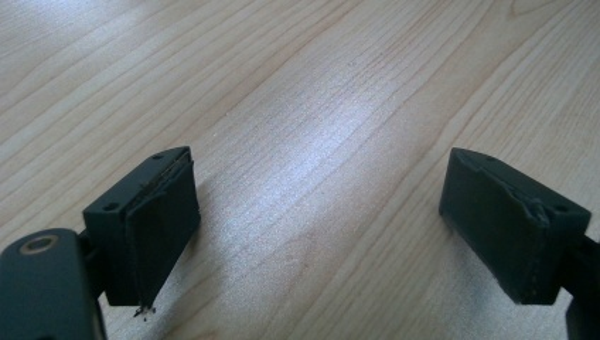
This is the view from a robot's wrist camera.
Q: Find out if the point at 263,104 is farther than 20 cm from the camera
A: no
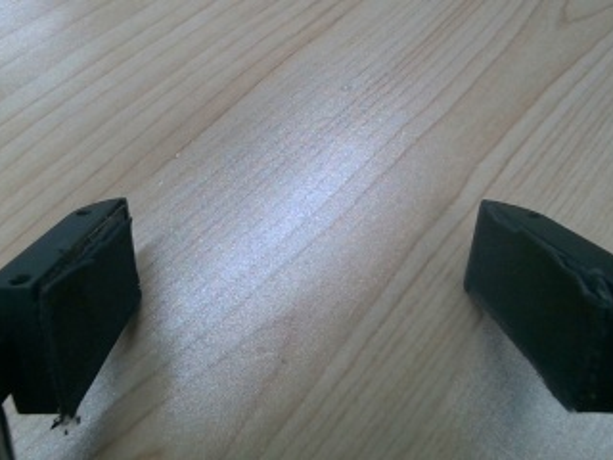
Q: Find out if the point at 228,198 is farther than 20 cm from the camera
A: no
